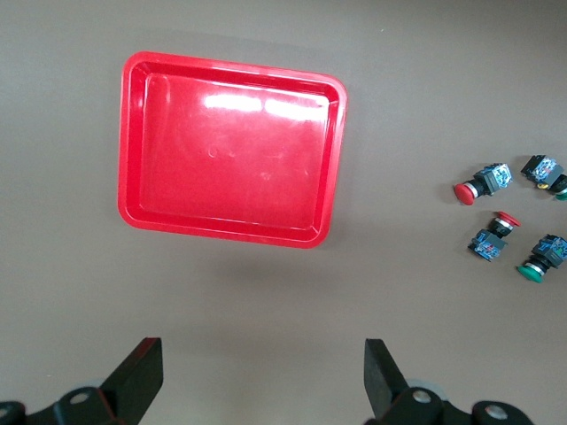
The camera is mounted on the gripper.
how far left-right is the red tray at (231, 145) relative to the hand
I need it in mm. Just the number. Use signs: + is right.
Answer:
-77
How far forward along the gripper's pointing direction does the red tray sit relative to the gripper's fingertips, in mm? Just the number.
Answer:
392
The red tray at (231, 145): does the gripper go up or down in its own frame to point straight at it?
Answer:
up
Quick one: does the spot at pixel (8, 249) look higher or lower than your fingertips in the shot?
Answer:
higher
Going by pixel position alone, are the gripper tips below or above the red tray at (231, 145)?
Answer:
below
